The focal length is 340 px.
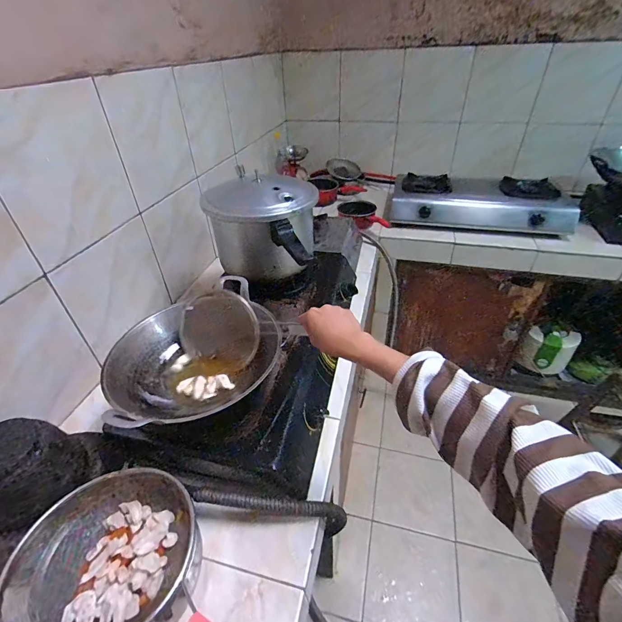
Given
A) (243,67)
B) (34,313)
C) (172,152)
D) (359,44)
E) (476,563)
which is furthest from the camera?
(359,44)

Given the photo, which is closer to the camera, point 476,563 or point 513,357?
point 476,563

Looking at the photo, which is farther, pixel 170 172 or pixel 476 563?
pixel 476 563

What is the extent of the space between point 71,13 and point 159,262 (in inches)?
21.17

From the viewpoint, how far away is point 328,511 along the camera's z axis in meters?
0.583

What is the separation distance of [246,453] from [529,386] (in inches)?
61.71

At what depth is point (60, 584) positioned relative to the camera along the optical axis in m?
0.442

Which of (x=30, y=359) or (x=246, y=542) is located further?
(x=30, y=359)

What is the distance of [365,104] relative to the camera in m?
1.699

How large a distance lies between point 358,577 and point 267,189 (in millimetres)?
1215

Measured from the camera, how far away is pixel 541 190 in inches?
53.08

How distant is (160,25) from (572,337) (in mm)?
1818

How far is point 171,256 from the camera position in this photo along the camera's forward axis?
1004 mm

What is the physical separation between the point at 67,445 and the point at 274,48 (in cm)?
175.9

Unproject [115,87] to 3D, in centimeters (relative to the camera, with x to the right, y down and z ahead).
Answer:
(-43.6, -49.8, 75.6)

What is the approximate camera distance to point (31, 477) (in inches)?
20.80

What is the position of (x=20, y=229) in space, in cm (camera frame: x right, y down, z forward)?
(-51.4, -14.4, 60.1)

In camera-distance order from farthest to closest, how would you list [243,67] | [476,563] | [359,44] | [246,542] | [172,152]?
1. [359,44]
2. [243,67]
3. [476,563]
4. [172,152]
5. [246,542]

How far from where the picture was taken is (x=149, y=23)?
2.582 feet

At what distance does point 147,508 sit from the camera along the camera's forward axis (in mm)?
540

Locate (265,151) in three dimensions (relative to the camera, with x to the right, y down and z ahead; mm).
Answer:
(-207, -722, 1536)

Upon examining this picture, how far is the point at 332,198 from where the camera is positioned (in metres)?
1.662

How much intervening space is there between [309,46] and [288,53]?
0.341 ft
